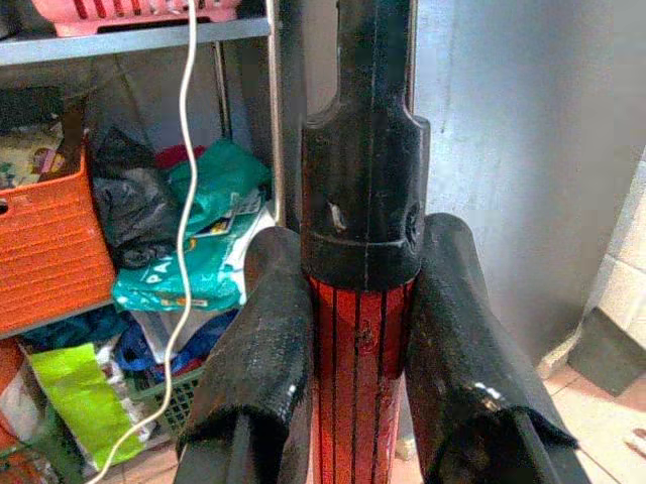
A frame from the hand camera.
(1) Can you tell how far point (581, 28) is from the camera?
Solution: The depth is 53.1 centimetres.
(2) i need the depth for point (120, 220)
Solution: That's 62.3 centimetres.
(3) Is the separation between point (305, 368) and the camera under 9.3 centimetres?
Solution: Yes.
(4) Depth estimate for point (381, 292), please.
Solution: 7.2 centimetres.
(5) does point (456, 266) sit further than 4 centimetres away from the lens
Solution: Yes.
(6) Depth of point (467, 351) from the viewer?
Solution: Close to 6.0 centimetres.
